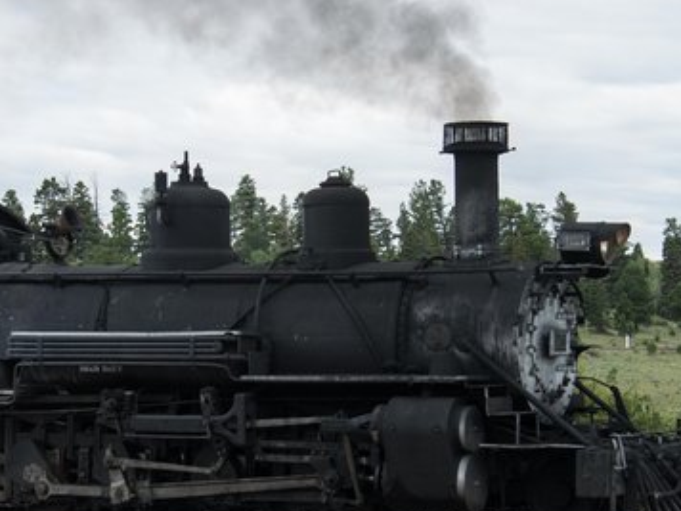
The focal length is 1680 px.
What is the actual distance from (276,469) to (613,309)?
6481 centimetres

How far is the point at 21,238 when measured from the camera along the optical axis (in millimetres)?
19131

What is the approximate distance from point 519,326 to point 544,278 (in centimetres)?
74

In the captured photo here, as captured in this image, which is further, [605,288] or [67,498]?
[605,288]

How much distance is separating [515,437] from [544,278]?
5.01 feet

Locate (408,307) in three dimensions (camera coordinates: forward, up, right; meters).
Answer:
(15.47, -0.47, 0.62)

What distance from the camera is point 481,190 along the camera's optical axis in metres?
15.6

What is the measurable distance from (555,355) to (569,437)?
1107 millimetres

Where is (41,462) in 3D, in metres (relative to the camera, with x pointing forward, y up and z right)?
(16.56, -2.04, -2.95)

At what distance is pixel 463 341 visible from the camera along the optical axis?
49.6 ft

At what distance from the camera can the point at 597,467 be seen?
1452 cm

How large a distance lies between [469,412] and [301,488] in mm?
1853

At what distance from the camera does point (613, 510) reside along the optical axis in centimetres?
1464

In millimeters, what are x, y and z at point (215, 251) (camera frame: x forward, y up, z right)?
(16815, 38, -1256)

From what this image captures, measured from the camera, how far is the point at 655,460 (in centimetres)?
1516

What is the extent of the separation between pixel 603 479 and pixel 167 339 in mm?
4164

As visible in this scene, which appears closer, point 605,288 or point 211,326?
point 211,326

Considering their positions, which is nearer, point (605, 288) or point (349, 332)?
point (349, 332)

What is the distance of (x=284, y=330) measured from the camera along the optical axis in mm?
15800

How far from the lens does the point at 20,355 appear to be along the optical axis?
16.3 m

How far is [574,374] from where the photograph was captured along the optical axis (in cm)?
1632
